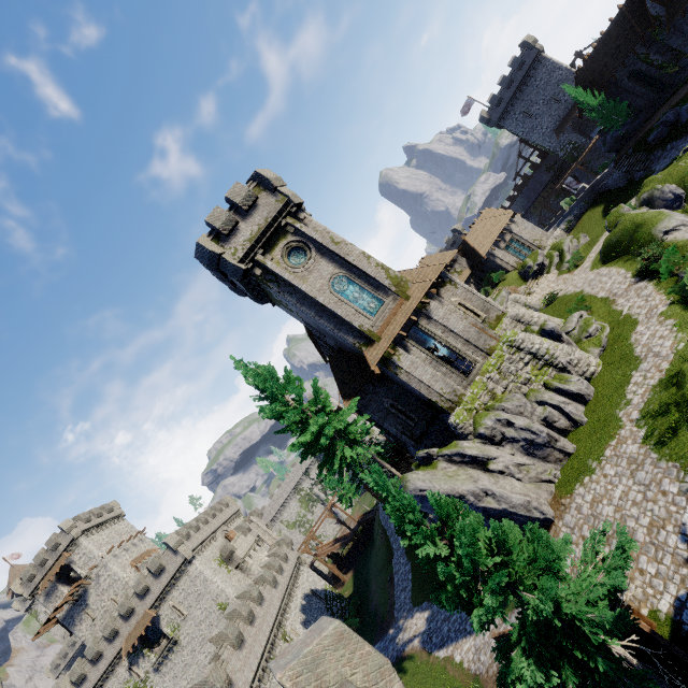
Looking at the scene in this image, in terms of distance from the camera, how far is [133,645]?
1706 inches

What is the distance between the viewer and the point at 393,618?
99.9ft

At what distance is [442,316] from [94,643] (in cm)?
5811

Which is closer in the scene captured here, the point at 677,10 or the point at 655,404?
the point at 655,404

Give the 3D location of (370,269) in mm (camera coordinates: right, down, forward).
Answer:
(1732, -4914, 22625)

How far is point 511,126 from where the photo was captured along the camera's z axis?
57156mm

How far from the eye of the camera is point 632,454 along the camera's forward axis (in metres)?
14.3

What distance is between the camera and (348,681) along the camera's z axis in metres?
5.85

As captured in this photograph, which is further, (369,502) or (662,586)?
(369,502)

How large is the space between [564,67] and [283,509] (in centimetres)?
9603

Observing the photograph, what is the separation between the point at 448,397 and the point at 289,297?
1214 cm

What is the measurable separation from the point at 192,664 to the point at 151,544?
72.6 feet

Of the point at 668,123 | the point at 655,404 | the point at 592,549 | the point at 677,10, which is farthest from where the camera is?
the point at 668,123

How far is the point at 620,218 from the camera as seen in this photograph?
1056 inches

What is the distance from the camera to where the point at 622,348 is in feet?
62.5

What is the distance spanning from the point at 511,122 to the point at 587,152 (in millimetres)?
12869

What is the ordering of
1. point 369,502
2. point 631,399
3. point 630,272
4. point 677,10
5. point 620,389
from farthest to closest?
point 369,502
point 677,10
point 630,272
point 620,389
point 631,399

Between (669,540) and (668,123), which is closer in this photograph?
(669,540)

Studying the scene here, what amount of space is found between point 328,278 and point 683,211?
24839 millimetres

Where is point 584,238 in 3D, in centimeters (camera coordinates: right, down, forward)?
(2425, -1069, 3472)

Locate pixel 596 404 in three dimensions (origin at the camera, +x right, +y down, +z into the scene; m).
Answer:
(13.36, 3.22, 18.23)

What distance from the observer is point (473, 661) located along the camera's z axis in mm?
19156

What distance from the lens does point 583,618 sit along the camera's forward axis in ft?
29.6
